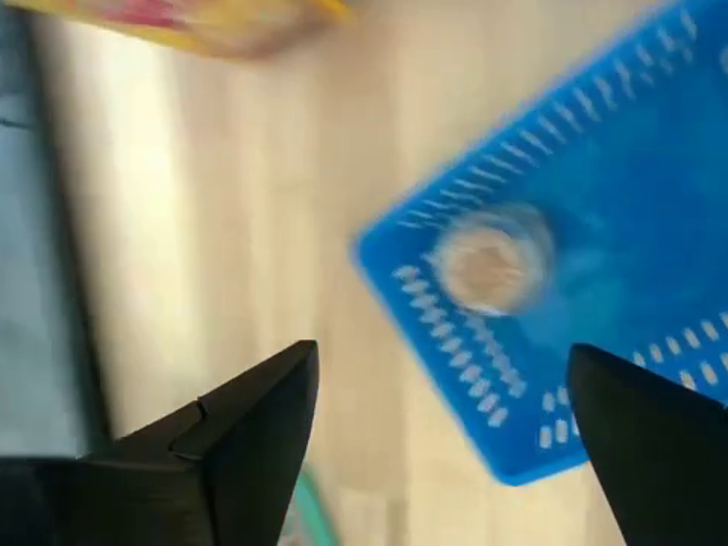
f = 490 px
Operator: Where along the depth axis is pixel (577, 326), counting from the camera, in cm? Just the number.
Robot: 21.3
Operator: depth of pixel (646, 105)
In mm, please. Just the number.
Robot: 183
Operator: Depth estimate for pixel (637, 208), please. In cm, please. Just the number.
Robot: 19.2
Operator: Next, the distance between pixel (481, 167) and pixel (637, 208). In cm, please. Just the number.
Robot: 7.2
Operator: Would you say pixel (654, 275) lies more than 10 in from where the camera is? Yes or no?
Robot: no
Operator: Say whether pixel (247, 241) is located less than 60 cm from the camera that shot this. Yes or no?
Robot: yes
